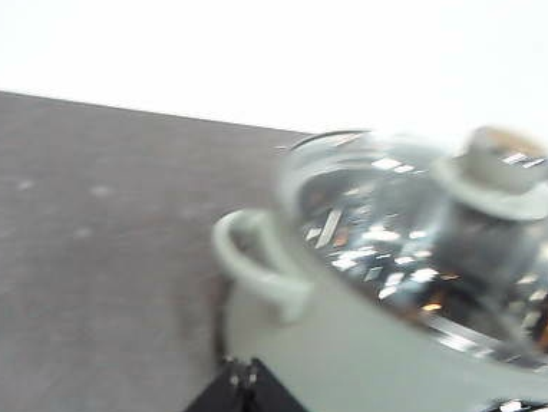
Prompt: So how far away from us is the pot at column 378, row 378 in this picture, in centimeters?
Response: It's roughly 31.3 centimeters from the lens.

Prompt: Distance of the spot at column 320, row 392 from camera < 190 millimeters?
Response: no

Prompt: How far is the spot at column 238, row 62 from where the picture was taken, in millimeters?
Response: Roughly 772 millimeters from the viewpoint.

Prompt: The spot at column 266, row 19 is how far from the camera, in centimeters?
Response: Somewhere near 75.3 centimeters.

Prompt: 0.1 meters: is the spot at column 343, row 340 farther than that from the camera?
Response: yes

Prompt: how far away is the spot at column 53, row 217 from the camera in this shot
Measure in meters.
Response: I'd estimate 0.534 meters.

